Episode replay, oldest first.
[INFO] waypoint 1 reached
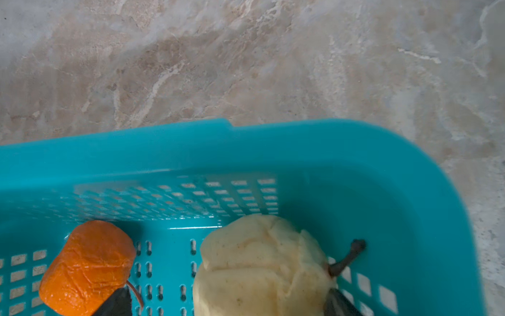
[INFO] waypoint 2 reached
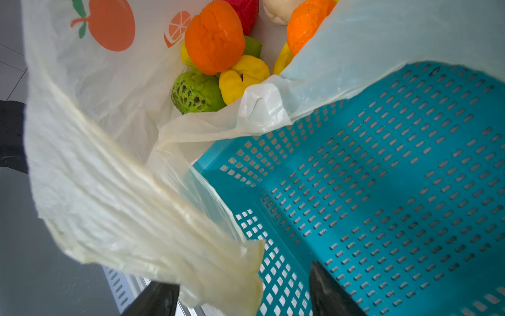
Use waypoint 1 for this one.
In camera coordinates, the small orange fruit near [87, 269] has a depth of 136 millimetres.
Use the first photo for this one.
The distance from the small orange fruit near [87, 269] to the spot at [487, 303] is 240 millimetres.
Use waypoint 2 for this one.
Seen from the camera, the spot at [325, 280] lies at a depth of 75 millimetres.
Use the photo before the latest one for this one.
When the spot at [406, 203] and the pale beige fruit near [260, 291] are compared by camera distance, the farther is the pale beige fruit near [260, 291].
